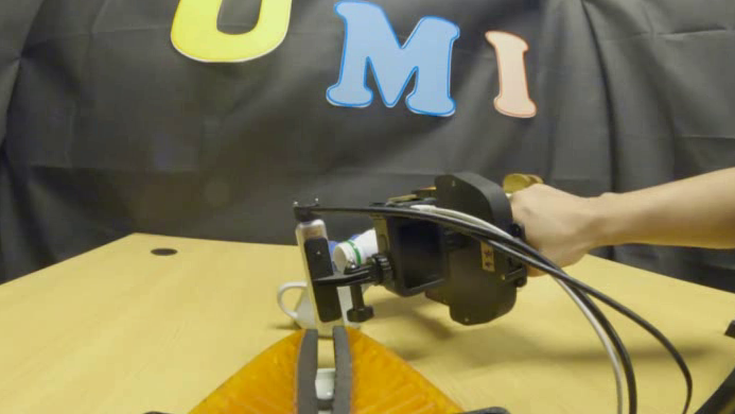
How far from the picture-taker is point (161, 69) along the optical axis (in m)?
0.641

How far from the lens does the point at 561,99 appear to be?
0.956 metres

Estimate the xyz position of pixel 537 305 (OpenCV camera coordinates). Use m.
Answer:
(0.268, 0.176, 0.469)

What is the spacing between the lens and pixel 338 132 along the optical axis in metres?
0.801

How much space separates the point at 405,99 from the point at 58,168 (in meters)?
0.924

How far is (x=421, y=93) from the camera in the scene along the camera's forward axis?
838 mm

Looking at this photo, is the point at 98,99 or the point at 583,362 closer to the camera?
the point at 583,362

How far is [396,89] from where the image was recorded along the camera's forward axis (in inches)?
32.17

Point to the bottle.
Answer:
(359,248)

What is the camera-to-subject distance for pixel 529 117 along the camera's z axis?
0.940 m

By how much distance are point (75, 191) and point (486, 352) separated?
935 mm

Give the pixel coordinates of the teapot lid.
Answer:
[326,383]

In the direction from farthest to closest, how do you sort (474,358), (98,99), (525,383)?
1. (98,99)
2. (474,358)
3. (525,383)

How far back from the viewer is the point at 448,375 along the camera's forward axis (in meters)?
0.293

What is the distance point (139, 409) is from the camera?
0.575ft

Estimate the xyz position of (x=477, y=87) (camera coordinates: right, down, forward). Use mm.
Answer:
(320, -372, 881)

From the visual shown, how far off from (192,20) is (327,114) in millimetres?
441

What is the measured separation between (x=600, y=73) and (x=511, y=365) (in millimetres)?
1264

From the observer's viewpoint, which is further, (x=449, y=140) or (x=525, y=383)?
(x=449, y=140)

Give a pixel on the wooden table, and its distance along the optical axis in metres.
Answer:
(64, 346), 0.213 metres
